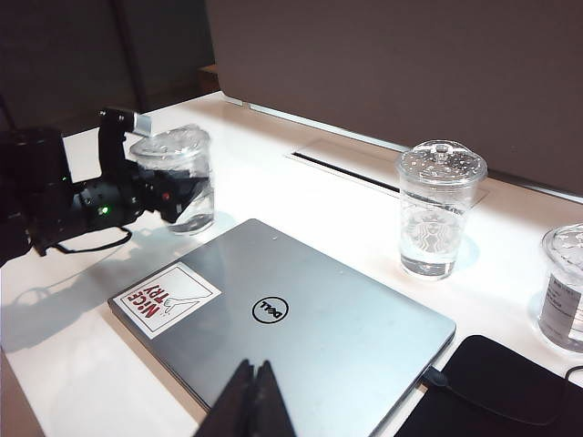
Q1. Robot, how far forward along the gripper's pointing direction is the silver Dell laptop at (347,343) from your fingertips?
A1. 8.8 in

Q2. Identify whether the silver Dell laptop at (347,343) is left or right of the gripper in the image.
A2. Right

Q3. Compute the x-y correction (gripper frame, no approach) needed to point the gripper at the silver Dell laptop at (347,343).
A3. Right: 2.1 in, then down: 9.4 in

